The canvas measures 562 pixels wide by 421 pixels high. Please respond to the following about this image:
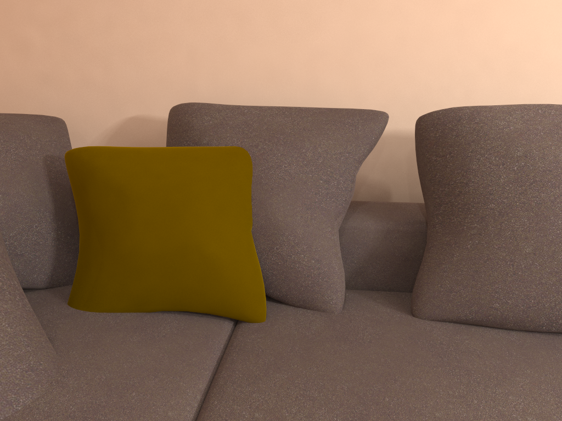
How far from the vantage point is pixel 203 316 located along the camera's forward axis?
133 centimetres

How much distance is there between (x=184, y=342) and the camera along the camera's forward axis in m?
1.20

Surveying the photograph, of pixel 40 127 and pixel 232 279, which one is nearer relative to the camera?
pixel 232 279

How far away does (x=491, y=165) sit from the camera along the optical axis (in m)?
1.27

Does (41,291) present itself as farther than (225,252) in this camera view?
Yes

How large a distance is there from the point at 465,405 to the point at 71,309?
101 cm

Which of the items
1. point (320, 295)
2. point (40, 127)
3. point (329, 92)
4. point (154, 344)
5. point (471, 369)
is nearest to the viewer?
point (471, 369)

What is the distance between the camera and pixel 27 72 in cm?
195

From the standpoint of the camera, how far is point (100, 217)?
133 centimetres

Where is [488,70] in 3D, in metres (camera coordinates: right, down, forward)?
(0.75, -0.51, 1.75)

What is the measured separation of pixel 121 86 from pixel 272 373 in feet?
4.43

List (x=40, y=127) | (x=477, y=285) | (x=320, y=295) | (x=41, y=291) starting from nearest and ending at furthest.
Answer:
(x=477, y=285) < (x=320, y=295) < (x=41, y=291) < (x=40, y=127)

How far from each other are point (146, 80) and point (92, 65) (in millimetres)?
225

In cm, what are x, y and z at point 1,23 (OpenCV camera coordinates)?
(-110, -74, 191)

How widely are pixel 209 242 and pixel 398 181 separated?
0.92 m

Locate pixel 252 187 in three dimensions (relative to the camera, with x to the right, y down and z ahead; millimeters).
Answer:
(-82, -68, 1410)

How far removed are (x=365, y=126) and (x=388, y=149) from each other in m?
0.41

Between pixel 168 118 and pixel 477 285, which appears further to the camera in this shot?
pixel 168 118

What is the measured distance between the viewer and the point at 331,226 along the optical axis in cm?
141

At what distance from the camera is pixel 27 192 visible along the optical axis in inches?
55.4

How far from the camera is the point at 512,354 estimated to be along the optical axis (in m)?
1.13

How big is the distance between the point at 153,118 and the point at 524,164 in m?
1.36

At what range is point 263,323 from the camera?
4.31ft
